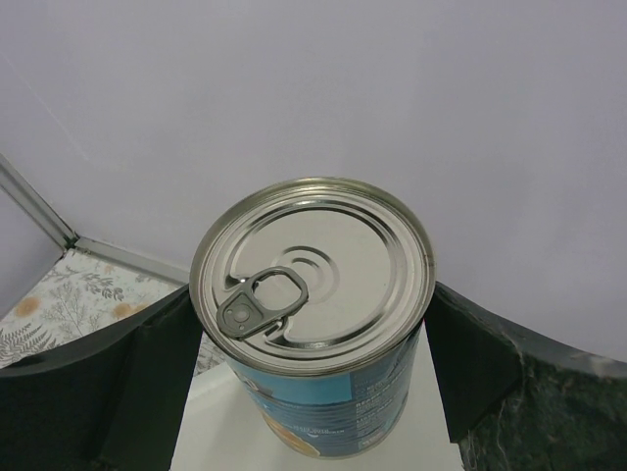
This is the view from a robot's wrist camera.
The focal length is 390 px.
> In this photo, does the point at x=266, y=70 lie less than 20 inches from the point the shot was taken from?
yes
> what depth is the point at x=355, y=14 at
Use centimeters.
24.5 centimeters or so.
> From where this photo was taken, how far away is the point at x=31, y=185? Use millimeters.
658 millimeters, roughly.
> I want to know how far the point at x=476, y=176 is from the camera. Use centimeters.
30.4 centimeters, roughly.
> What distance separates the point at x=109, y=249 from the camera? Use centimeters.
72.0 centimeters.
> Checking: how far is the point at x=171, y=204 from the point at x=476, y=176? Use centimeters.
Straight line: 38.7 centimeters.
